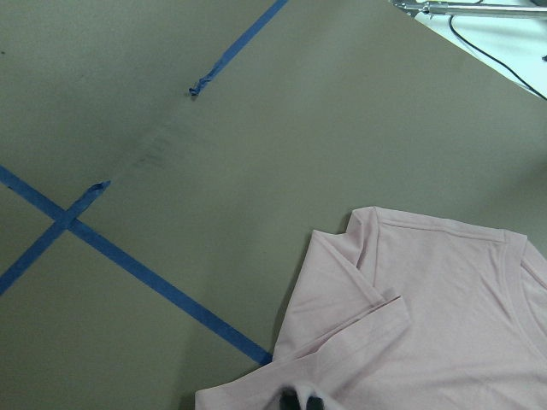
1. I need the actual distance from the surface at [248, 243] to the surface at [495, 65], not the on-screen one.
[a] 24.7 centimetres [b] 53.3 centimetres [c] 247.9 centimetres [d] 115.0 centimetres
[b] 53.3 centimetres
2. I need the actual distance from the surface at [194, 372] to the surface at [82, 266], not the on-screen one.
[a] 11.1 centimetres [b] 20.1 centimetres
[a] 11.1 centimetres
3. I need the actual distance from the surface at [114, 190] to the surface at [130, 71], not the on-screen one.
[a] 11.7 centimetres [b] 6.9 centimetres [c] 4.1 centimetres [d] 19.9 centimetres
[a] 11.7 centimetres
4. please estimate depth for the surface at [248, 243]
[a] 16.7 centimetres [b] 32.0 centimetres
[b] 32.0 centimetres
